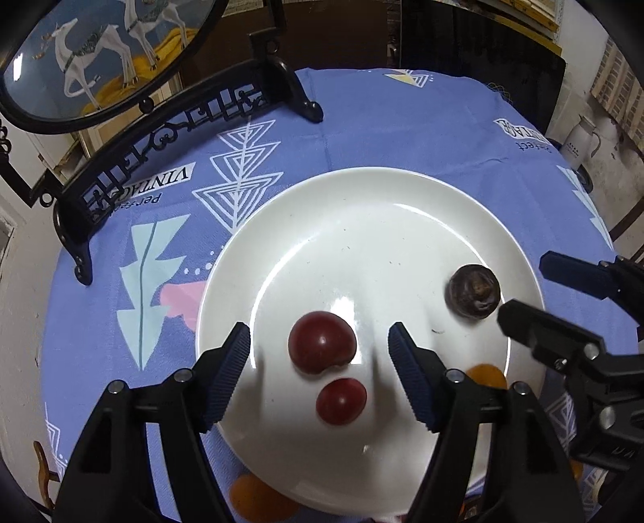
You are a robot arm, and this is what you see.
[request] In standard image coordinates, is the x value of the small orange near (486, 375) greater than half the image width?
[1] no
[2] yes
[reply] 2
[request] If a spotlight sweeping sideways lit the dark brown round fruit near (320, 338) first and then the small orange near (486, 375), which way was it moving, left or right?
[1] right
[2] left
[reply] 1
